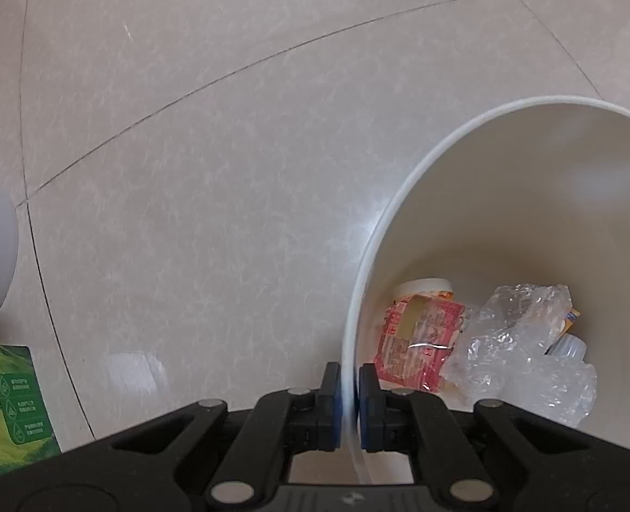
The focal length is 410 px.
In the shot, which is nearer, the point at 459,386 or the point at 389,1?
the point at 459,386

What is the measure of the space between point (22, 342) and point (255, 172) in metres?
0.35

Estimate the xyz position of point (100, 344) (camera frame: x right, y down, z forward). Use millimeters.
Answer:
(-230, 90, 402)

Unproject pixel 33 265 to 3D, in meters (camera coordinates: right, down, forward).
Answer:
(-0.343, 0.006, 0.427)

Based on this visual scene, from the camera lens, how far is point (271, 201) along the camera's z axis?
16.74 inches

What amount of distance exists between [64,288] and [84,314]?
0.143ft

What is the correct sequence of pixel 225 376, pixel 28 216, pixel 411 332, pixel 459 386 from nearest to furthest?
pixel 459 386
pixel 411 332
pixel 225 376
pixel 28 216

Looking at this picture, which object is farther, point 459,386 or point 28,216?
point 28,216

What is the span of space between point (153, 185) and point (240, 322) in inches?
7.10

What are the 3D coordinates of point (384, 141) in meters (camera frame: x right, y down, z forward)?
(0.072, -0.121, 0.434)

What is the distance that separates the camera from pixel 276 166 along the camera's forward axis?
1.422 feet

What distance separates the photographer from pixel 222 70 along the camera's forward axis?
1.534 feet

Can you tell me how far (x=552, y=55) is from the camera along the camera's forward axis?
1.499 feet

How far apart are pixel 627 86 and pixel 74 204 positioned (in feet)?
2.46

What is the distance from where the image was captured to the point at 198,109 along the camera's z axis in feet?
1.50

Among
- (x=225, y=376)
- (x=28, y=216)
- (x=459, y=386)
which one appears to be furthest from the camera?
(x=28, y=216)

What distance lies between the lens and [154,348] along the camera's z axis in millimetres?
398

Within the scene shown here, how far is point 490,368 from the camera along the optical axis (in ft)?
0.84

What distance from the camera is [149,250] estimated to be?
16.57 inches

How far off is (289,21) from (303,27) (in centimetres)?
2.2

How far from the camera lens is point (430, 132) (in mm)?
434

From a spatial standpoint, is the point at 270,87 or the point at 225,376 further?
the point at 270,87

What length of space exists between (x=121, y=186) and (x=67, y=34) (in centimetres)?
34.1
